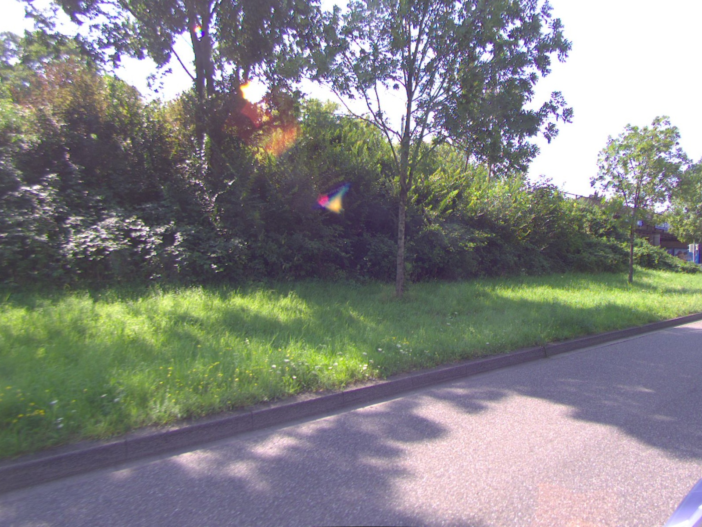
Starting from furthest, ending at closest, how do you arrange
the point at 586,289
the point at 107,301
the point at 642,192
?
the point at 642,192, the point at 586,289, the point at 107,301

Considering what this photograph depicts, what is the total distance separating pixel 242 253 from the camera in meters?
12.1

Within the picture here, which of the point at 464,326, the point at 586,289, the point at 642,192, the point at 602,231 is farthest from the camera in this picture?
the point at 602,231

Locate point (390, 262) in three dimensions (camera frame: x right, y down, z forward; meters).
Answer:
(1.24, -0.02, 13.41)

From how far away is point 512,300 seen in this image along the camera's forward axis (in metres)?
11.3

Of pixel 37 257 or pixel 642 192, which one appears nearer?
pixel 37 257

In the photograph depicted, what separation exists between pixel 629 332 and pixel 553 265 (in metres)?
12.5

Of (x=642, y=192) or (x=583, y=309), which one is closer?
(x=583, y=309)

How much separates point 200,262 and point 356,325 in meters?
4.34

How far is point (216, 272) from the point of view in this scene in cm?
1106

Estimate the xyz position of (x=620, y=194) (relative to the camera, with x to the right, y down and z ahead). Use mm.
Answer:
(13518, -3339, 21299)

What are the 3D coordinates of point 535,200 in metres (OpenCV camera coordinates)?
(8.60, -2.83, 19.87)

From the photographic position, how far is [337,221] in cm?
1464

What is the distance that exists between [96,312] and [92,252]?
2864 mm

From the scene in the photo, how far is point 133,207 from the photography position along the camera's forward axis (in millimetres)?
12599

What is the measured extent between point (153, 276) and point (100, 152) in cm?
549

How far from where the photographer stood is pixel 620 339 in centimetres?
820

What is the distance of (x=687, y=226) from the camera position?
90.8ft

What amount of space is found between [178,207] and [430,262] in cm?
769

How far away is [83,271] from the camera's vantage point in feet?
31.2

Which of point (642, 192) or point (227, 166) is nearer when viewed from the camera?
point (227, 166)

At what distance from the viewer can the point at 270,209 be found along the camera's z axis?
12690 mm

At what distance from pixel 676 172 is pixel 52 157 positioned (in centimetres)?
2252
